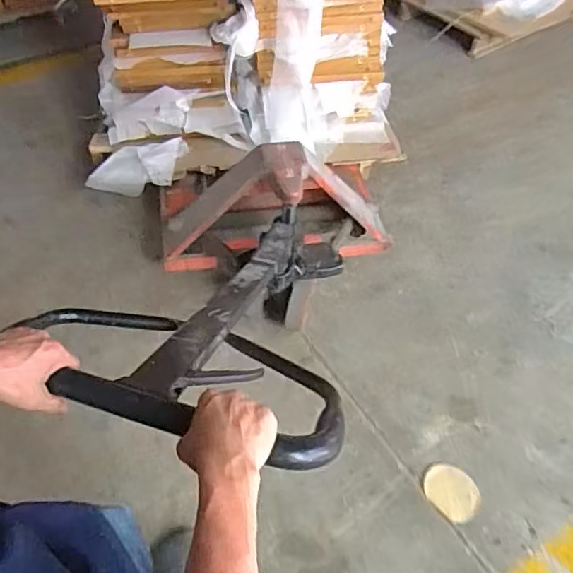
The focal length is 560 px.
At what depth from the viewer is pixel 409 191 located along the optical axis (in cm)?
211.8

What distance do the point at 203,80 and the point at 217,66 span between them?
0.074 meters

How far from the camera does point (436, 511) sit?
4.607 ft

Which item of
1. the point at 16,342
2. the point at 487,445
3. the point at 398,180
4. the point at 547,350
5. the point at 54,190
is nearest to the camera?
the point at 16,342

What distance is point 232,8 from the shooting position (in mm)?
1659

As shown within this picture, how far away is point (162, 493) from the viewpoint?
4.497 feet

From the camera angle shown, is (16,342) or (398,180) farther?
(398,180)

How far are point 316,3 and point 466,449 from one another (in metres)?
1.308

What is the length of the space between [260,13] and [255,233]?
0.687 m

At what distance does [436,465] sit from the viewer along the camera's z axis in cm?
146.7

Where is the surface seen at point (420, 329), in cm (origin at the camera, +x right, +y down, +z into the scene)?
(37.3, 10.7, 172.0)

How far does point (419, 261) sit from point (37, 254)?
1.273 m

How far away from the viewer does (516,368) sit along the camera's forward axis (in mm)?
1649

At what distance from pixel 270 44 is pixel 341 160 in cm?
45.6

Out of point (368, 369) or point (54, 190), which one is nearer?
point (368, 369)

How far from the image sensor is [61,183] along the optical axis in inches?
76.95

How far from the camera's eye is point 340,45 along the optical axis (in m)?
1.754

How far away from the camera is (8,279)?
5.715ft

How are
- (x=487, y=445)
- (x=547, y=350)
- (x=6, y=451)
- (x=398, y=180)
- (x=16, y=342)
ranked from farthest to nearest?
1. (x=398, y=180)
2. (x=547, y=350)
3. (x=487, y=445)
4. (x=6, y=451)
5. (x=16, y=342)

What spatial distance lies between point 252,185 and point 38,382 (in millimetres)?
938

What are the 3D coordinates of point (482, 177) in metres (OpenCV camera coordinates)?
(0.709, -0.423, 2.141)

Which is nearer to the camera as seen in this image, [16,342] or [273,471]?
[16,342]

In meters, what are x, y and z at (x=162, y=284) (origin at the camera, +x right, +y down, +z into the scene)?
(-0.416, -0.018, 1.799)
